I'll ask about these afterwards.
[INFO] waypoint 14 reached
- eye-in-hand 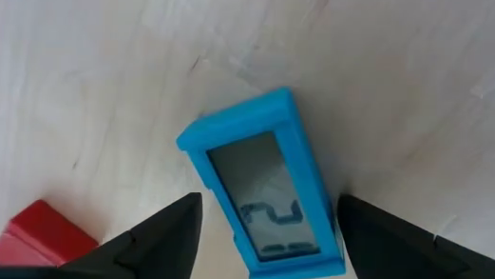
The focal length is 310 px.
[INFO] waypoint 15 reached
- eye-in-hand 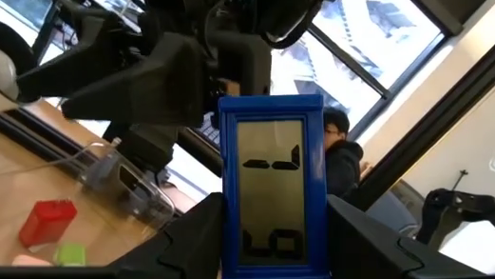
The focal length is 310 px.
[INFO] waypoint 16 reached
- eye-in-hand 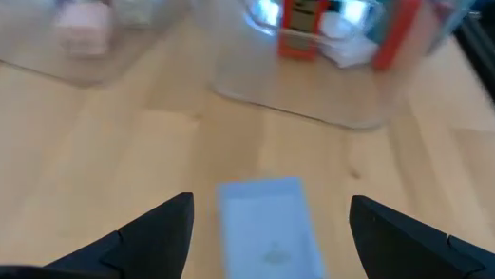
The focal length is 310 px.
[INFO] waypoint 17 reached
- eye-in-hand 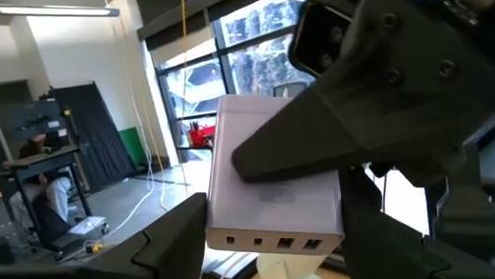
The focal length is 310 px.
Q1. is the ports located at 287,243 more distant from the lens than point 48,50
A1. No.

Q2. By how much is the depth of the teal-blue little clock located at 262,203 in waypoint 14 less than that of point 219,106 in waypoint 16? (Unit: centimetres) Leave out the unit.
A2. 15.3

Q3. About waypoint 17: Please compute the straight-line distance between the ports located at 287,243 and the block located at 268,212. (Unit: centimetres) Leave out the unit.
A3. 1.3

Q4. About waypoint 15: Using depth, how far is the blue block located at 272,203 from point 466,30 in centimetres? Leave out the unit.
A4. 368.0

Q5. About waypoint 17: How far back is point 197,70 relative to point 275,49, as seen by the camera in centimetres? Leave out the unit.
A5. 85.1

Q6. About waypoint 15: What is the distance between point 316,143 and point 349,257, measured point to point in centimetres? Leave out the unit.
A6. 3.5

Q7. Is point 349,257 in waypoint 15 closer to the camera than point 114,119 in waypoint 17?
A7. Yes.

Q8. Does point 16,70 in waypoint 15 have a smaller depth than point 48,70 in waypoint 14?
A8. No.

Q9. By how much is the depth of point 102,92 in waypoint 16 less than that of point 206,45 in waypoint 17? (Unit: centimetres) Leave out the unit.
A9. 404.0

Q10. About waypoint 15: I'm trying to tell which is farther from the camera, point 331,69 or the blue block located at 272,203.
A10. point 331,69

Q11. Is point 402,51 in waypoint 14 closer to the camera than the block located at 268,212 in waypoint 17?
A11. Yes.

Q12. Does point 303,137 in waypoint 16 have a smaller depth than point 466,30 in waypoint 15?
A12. Yes.

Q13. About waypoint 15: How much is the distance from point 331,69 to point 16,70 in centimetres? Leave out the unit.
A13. 322.3

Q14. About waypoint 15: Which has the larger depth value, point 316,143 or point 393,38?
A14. point 393,38

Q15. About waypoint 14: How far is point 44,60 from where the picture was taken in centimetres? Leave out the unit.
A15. 9.3

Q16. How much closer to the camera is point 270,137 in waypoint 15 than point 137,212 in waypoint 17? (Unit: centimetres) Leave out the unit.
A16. 346.4

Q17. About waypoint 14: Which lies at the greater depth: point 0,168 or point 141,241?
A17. point 0,168

